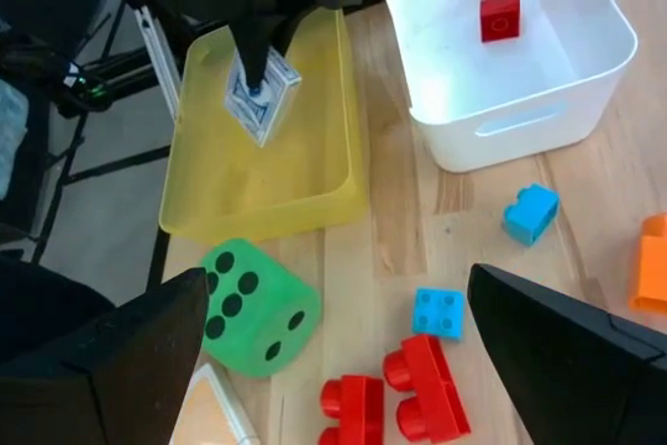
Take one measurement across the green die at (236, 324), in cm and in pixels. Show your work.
True size ≈ 7.8 cm
Opposite edges: (213, 357), (279, 265)
Size in pixels = √((279 - 213)² + (357 - 265)²) = 113 px
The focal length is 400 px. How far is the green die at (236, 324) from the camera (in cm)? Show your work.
Depth = focal length × true size / size in pixels = 400 × 7.8 / 113 = 27.6 cm
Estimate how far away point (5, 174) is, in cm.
206.3
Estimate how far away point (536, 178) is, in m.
0.309
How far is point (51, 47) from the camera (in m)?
0.596
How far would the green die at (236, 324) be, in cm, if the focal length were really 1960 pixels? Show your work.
Depth = focal length × true size / size in pixels = 1960 × 7.8 / 113 = 135.3 cm
